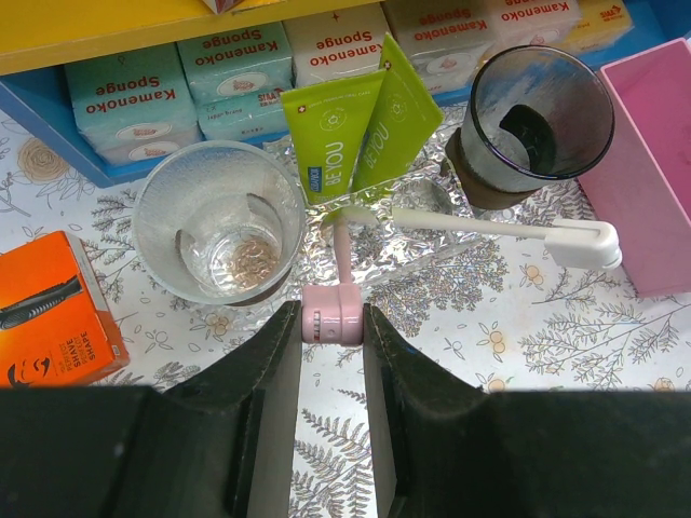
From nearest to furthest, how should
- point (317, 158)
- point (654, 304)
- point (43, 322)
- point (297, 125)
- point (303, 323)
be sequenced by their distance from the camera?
1. point (303, 323)
2. point (297, 125)
3. point (317, 158)
4. point (43, 322)
5. point (654, 304)

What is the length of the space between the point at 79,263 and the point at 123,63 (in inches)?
5.29

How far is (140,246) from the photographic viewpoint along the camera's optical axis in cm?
19.8

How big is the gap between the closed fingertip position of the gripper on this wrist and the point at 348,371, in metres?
0.167

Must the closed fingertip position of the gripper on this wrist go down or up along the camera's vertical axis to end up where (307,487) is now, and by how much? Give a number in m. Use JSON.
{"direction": "down", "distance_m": 0.135}

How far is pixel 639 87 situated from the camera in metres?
0.340

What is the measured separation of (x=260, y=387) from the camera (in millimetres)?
77

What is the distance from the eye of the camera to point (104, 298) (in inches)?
11.82

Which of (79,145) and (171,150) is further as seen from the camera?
(171,150)

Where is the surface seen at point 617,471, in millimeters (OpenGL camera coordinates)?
(20, -15, -30)

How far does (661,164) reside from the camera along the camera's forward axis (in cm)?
34.9

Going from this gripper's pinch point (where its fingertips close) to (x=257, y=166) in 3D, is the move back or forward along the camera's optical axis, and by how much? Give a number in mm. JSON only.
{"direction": "forward", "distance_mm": 75}

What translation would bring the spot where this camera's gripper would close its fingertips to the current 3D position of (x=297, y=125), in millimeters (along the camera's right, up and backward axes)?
(-17, 81, -43)

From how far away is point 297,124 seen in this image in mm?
192

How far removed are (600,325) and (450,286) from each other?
0.123 meters

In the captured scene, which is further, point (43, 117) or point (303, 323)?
point (43, 117)

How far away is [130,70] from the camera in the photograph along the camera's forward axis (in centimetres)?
26.3

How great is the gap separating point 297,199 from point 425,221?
7.7 cm

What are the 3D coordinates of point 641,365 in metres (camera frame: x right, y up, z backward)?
(0.236, -0.079, -0.324)

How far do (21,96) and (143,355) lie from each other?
6.82 inches

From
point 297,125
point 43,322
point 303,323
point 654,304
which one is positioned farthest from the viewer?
point 654,304

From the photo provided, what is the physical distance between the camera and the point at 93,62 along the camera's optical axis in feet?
0.862

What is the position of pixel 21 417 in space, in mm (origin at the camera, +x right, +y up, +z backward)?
(-24, -12, -32)

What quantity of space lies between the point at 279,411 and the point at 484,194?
0.759ft

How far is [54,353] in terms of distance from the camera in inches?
10.62

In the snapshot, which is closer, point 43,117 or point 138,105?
point 43,117

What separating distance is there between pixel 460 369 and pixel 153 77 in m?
0.289
